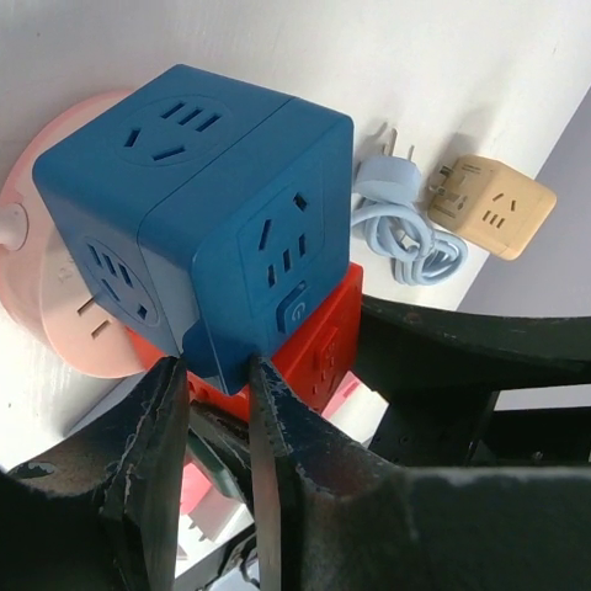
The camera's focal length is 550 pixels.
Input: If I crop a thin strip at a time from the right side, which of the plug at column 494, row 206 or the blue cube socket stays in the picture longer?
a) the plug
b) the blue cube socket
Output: b) the blue cube socket
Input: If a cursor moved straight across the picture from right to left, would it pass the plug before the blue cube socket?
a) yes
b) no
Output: a) yes
